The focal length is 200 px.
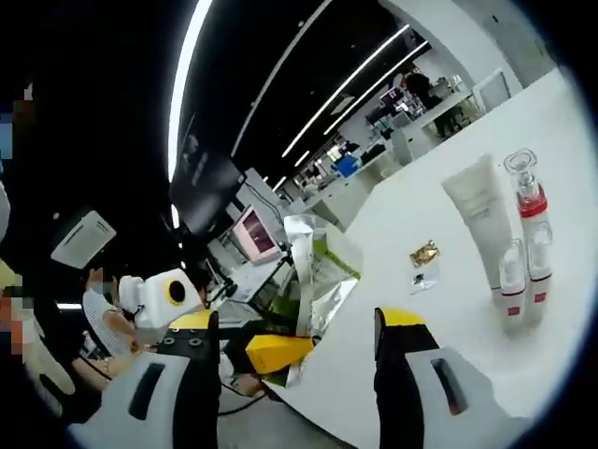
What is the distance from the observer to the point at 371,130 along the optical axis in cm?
507.2

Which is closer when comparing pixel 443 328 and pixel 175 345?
pixel 175 345

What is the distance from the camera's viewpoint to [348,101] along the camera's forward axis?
16.495 ft

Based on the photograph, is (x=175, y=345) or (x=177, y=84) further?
(x=177, y=84)

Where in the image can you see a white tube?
(481,211)

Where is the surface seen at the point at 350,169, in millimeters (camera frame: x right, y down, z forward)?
(824, -838, 2814)

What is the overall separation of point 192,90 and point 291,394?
2856 mm

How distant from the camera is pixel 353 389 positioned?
21.3cm

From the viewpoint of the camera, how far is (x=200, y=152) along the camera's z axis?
26.63 inches

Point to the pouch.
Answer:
(318, 266)

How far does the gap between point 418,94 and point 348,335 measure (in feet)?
14.075

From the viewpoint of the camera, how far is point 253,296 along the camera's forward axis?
2.133 ft

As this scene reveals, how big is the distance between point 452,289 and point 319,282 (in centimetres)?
25.8

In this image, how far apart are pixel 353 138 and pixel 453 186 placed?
6050mm

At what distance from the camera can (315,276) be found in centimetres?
13.4

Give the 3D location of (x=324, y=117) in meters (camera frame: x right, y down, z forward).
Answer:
(0.852, -3.207, 5.209)

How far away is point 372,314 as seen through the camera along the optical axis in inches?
13.48

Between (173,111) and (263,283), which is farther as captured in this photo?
(173,111)

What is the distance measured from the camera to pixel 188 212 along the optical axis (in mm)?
940
